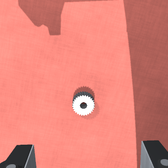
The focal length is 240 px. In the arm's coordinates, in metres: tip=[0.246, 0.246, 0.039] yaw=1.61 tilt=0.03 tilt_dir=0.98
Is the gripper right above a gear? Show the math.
Gear: at (83, 107)
Going straight down, the gripper lands at: (83, 85)
Offset right in the picture: about -0.001 m
Offset up in the picture: about -0.022 m
Picture right, in the arm's axes = (cos(yaw), sin(yaw)) = (cos(1.61), sin(1.61)) = (-0.039, 0.999)
Picture up, in the arm's axes = (-sin(yaw), cos(yaw)) = (-0.999, -0.039)
Move = offset right * picture right + offset up * picture up = -0.001 * (-0.039, 0.999) + (-0.022) * (-0.999, -0.039) = (0.022, 0.000) m
New position = tip + move = (0.246, 0.246) + (0.022, 0.000) = (0.268, 0.246) m
Distance to move = sqrt(0.022^2 + 0.000^2) = 0.022 m
Lined up (within 0.02 m)? 0.022 >= 0.02, so no
